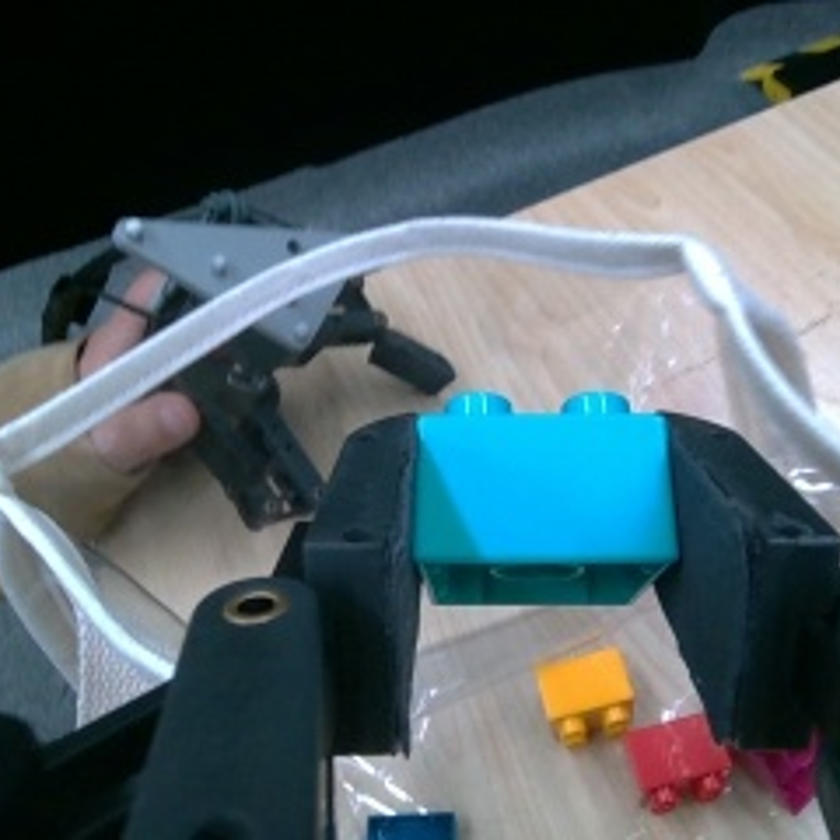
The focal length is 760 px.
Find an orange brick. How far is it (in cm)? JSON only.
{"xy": [589, 694], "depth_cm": 26.4}
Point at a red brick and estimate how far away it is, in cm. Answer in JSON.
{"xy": [677, 757], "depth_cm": 25.0}
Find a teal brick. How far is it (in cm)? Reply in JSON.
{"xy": [537, 502], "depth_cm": 9.2}
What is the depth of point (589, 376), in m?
0.384
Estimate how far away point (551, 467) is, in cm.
9.4
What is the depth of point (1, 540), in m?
0.161
